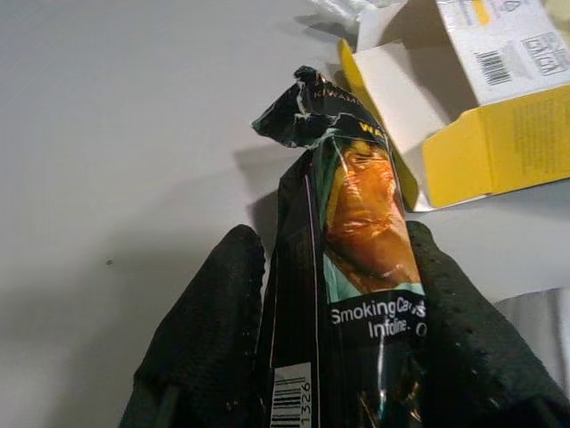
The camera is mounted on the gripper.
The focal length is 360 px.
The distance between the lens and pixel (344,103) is 8.7 centimetres.
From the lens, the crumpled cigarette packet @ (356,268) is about 6.4 centimetres away.
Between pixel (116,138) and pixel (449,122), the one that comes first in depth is pixel (449,122).
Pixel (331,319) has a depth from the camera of 6.4 centimetres.
